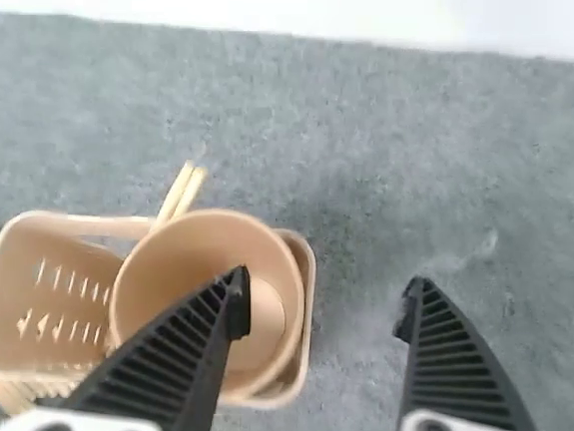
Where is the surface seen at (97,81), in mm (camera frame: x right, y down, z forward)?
(-182, -129, 426)

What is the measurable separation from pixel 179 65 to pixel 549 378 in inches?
15.53

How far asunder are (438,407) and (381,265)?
270 mm

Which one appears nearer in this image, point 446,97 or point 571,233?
point 571,233

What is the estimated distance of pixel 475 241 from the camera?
14.03 inches

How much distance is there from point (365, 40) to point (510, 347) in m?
0.283

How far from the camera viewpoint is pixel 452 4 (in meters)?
0.367

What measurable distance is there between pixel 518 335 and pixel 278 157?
0.225 meters

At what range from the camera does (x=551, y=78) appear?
398 millimetres

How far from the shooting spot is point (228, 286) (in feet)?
0.383

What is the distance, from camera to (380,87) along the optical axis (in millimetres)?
407

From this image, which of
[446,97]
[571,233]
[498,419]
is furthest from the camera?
[446,97]

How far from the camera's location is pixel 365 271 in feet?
1.153

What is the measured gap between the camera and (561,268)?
1.138 feet

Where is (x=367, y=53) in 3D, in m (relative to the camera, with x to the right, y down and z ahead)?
(0.075, -0.150, 0.419)

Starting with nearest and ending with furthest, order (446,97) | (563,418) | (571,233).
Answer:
(563,418) → (571,233) → (446,97)

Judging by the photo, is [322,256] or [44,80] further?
[44,80]

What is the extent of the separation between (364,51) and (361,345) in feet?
0.858

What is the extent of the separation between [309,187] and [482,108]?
0.164 m

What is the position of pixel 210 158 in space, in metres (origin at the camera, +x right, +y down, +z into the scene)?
(-0.067, -0.050, 0.390)

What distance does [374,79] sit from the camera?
1.344ft

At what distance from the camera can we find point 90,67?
0.431 metres
